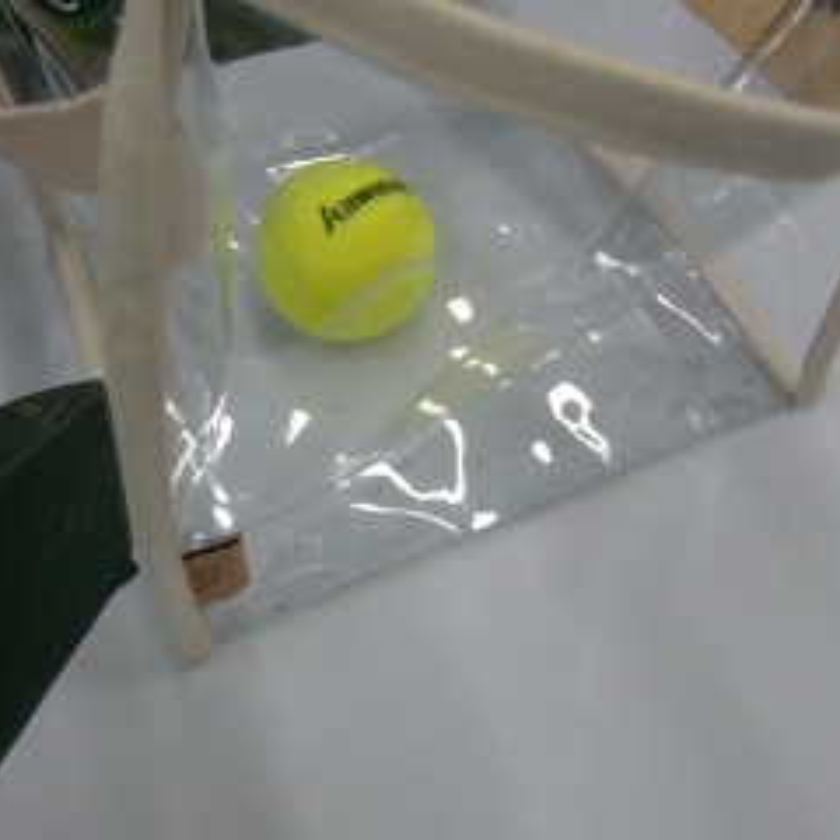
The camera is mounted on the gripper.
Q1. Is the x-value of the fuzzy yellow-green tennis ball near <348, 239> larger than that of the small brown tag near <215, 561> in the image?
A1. yes

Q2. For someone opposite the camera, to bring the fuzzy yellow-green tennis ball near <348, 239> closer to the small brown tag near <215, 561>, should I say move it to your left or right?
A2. right

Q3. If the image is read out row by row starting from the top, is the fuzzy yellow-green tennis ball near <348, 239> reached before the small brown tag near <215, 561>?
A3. yes

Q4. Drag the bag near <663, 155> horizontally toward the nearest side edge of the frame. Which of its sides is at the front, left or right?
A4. right

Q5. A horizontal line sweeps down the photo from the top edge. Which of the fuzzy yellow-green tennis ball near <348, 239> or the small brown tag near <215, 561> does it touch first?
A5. the fuzzy yellow-green tennis ball

